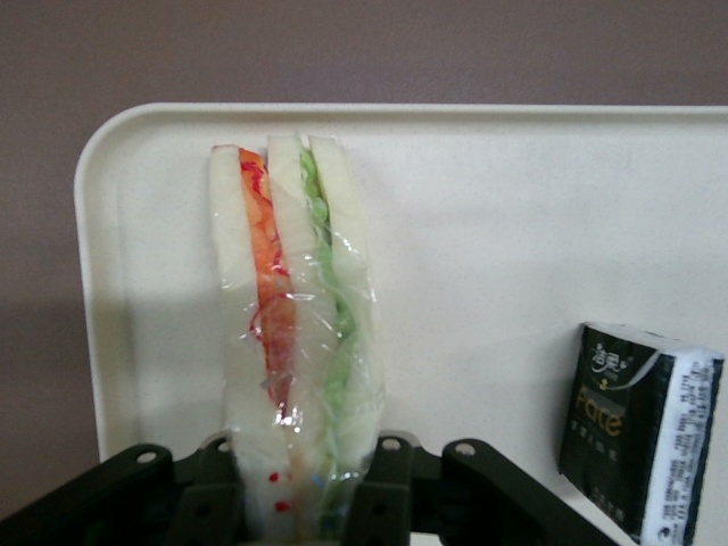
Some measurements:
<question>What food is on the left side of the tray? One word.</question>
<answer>Sandwich</answer>
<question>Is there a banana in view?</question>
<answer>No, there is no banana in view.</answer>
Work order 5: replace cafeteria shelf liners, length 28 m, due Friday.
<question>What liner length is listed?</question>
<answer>The listed liner length is 28 m.</answer>
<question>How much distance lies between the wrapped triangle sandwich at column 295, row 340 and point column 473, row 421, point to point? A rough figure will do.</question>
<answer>12 cm</answer>
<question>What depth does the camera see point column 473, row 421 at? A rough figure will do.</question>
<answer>20 cm</answer>
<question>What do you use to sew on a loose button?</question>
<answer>A needle and thread</answer>
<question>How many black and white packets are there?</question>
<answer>Just one</answer>
